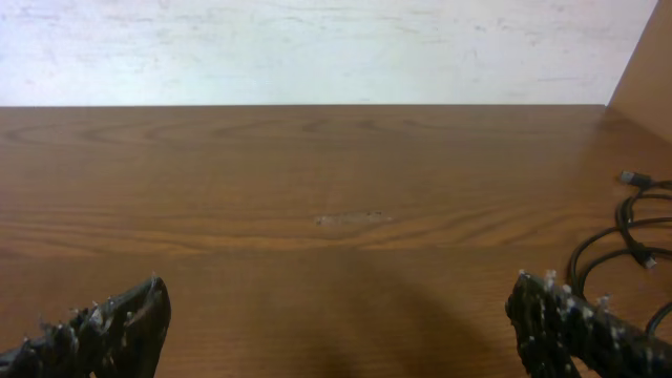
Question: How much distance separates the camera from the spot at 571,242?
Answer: 13.5 inches.

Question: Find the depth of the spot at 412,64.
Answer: 22.7 inches.

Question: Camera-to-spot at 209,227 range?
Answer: 13.9 inches.

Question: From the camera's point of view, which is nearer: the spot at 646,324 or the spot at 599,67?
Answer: The spot at 646,324.

